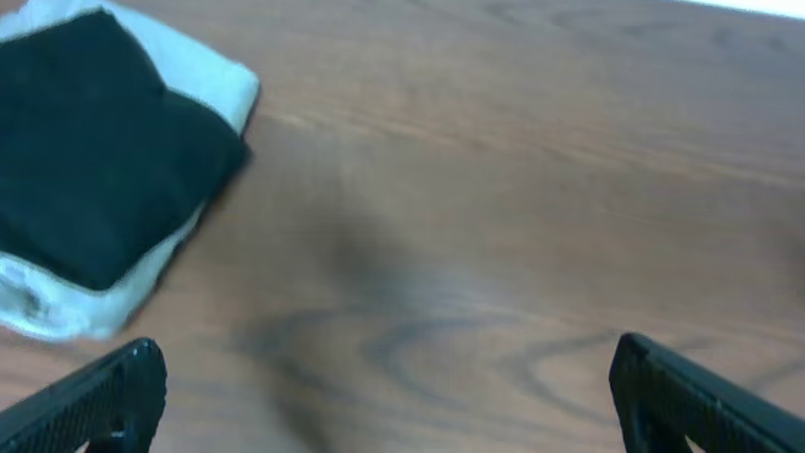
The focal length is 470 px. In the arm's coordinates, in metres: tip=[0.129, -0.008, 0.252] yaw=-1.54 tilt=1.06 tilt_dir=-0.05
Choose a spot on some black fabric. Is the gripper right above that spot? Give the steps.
Black fabric: at (78, 159)
Where the gripper would land: below the picture
Gap right in the picture ≈ -0.180 m
Gap up in the picture ≈ 0.170 m
Picture right, in the arm's axes = (cos(yaw), sin(yaw)) = (cos(-1.54), sin(-1.54)) = (0.031, -1.000)
Picture up, in the arm's axes = (-sin(yaw), cos(yaw)) = (1.000, 0.031)
Move = gap right × picture right + gap up × picture up = -0.180 × (0.031, -1.000) + 0.170 × (1.000, 0.031) = (0.164, 0.185) m
Target = tip + move = (0.129, -0.008) + (0.164, 0.185) = (0.293, 0.177) m
Distance to move = √(0.164² + 0.185²) = 0.247 m
Lined up (within 0.02 m)? 0.247 ≥ 0.02, so no
